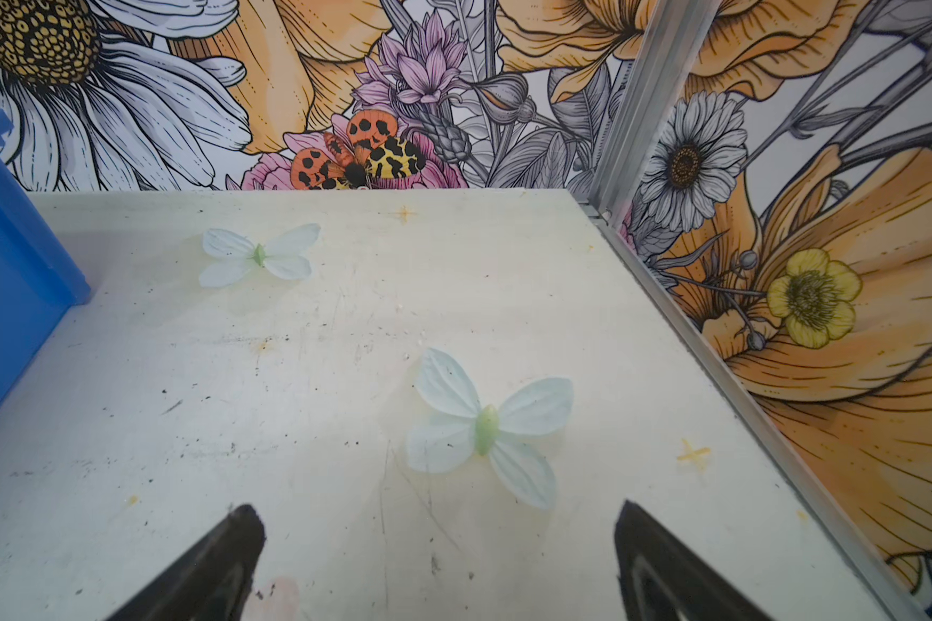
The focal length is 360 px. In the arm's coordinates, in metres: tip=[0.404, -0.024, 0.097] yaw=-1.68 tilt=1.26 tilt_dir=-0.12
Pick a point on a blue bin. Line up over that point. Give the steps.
Blue bin: at (32, 289)
Going straight down, the gripper lands at: (424, 597)
Offset right in the picture ≈ -0.257 m
Offset up in the picture ≈ 0.147 m
Picture right, in the arm's axes = (cos(yaw), sin(yaw)) = (cos(-1.68), sin(-1.68)) = (-0.109, -0.994)
Picture up, in the arm's axes = (-sin(yaw), cos(yaw)) = (0.994, -0.109)
Move = offset right · picture right + offset up · picture up = -0.257 · (-0.109, -0.994) + 0.147 · (0.994, -0.109) = (0.174, 0.239) m
Goal = tip + move = (0.404, -0.024) + (0.174, 0.239) = (0.578, 0.215) m
Length of the move = √(0.174² + 0.239²) = 0.296 m
Already lined up (within 0.02 m)? 0.296 ≥ 0.02, so no
